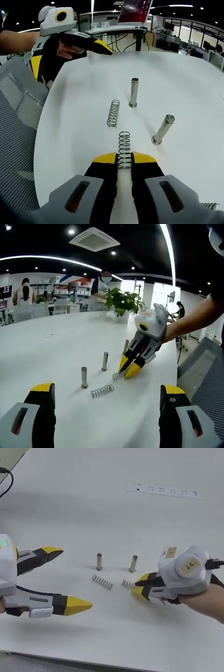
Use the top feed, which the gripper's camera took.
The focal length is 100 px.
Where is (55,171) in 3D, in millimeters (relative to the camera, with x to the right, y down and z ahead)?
(-89, 89, 113)

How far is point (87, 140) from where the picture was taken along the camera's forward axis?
0.486ft

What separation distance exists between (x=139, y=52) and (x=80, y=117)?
49.0cm

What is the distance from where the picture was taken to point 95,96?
0.218 meters

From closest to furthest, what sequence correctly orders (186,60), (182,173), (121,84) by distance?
1. (182,173)
2. (121,84)
3. (186,60)

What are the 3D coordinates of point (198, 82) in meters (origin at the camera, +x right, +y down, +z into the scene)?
(0.309, -0.106, 0.246)

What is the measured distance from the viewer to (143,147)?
0.132m

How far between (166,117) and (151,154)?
6.1 centimetres

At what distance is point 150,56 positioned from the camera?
411 millimetres

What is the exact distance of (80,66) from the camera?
367 mm

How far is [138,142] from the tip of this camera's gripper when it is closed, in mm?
30

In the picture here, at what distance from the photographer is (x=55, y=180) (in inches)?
4.03

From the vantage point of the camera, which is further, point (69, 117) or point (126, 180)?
point (69, 117)

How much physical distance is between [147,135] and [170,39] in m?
5.607

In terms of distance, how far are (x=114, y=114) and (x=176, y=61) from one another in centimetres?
47.0

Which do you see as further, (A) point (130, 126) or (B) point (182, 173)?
(A) point (130, 126)

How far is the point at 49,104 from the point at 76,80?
0.113 m

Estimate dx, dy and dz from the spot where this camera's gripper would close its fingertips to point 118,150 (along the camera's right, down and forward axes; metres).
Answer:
(-0.008, -0.004, 0.007)

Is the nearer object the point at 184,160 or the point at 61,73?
the point at 184,160

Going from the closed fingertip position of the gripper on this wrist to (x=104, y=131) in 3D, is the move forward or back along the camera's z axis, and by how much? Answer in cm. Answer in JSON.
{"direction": "forward", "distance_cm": 3.1}

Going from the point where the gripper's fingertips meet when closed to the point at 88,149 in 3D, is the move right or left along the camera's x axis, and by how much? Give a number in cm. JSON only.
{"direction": "left", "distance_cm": 5.2}

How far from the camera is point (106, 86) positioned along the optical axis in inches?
9.57

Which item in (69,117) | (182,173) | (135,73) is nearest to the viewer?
(182,173)

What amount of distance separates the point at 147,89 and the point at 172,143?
140 mm

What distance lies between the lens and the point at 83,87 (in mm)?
249

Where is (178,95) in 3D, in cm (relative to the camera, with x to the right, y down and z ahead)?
(16.5, -4.2, 20.4)

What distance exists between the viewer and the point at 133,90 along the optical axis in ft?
0.525
